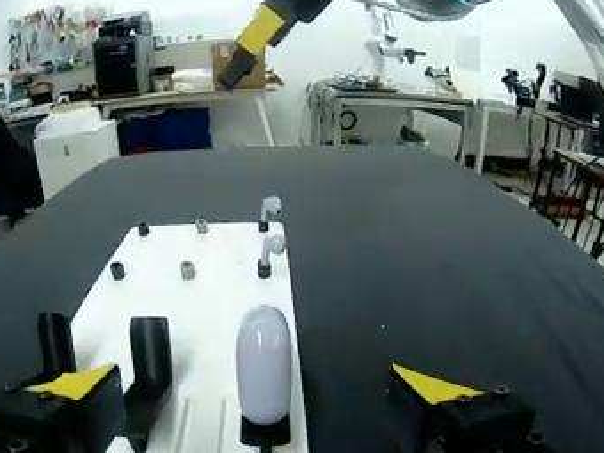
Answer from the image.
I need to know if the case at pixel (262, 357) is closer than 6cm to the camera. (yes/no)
No.
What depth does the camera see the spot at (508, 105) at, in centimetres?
Somewhere near 249.5cm.
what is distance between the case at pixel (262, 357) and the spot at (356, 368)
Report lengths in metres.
I get 0.095m.
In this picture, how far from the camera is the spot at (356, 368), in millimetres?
I'd estimate 215mm.
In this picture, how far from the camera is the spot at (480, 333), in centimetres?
Somewhere near 24.2cm.
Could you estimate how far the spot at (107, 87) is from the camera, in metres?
2.382m, roughly.
